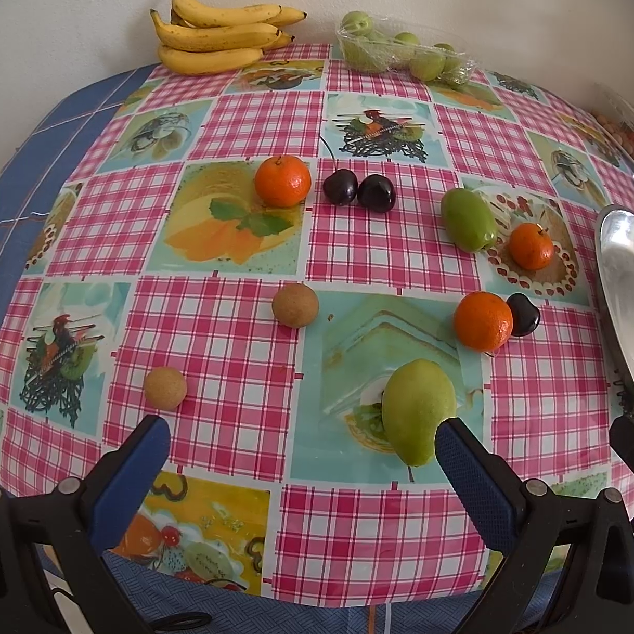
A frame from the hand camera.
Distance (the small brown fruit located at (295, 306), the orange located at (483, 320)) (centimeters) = 11
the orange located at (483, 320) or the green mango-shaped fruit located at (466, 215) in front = orange
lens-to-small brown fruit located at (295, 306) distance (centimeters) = 18
